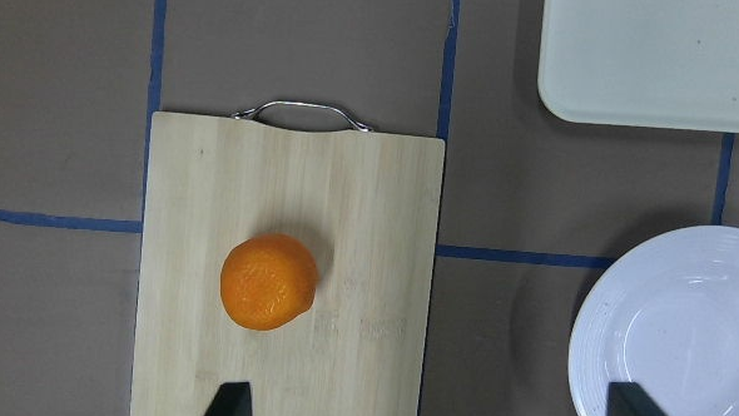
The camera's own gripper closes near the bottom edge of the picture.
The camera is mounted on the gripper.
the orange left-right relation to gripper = left
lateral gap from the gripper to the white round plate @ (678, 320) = 23.9 cm to the right
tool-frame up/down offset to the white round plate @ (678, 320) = 8.9 cm down
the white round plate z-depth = 49.2 cm
